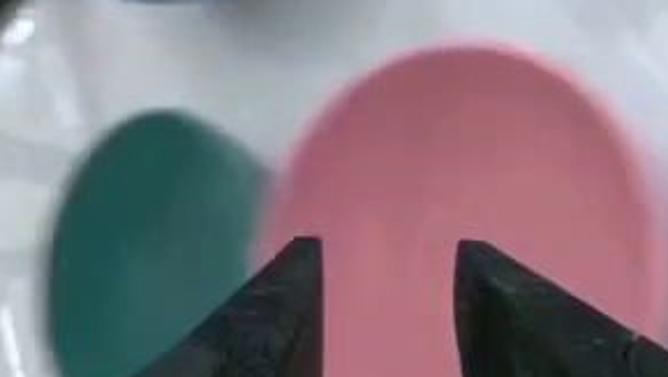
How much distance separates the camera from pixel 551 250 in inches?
11.43

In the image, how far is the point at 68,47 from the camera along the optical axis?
1.774 feet

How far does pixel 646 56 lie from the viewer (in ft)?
1.002

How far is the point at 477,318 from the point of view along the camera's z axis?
9.1 cm

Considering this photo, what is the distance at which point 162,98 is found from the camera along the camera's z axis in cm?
47.0

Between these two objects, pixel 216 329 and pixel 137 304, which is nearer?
pixel 216 329

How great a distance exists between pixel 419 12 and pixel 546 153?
124mm

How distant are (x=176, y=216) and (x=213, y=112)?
7.5cm

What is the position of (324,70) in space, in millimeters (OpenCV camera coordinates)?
(-5, -64, 403)

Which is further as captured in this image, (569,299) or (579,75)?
(579,75)

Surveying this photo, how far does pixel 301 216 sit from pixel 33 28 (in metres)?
0.377

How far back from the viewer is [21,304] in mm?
518

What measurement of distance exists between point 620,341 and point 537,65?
199 mm

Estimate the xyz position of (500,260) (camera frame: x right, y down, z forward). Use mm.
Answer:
(21, 9, 95)

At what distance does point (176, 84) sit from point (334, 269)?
21.1 cm

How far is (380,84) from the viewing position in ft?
0.932

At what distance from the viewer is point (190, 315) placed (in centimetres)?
40.3

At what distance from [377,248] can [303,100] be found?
12.5 centimetres

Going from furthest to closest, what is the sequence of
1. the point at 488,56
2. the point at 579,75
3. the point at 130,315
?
1. the point at 130,315
2. the point at 579,75
3. the point at 488,56

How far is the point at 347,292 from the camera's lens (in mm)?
308

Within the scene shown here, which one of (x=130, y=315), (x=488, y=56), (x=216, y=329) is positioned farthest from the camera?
(x=130, y=315)

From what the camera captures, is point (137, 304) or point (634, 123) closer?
point (634, 123)

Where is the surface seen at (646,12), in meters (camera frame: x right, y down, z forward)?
(0.130, -0.073, 0.308)
